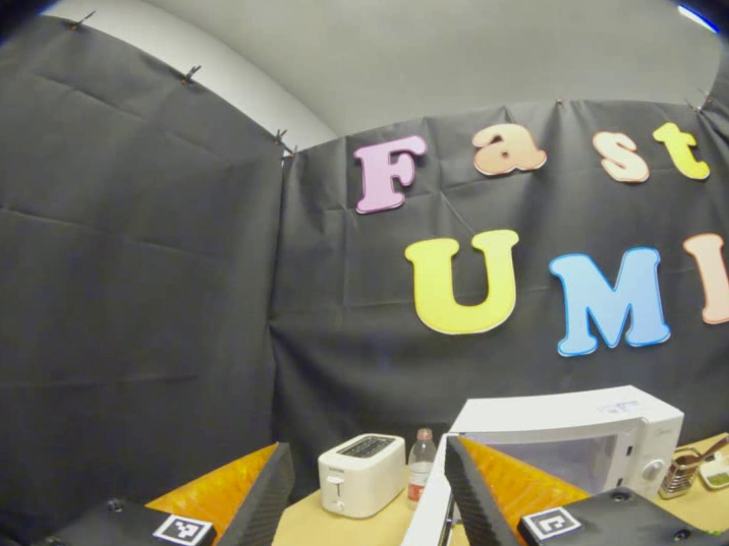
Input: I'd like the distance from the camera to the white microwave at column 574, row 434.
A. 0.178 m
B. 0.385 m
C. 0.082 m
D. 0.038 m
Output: B
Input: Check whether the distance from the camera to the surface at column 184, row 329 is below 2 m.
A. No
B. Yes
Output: B
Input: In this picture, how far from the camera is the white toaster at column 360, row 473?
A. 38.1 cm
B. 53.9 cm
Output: B
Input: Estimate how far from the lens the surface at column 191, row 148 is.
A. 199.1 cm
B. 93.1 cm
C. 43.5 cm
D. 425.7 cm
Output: B
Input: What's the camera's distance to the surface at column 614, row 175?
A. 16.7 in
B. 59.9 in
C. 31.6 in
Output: C
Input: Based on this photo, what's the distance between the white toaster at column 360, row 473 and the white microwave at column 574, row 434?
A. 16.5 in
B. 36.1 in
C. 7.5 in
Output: A
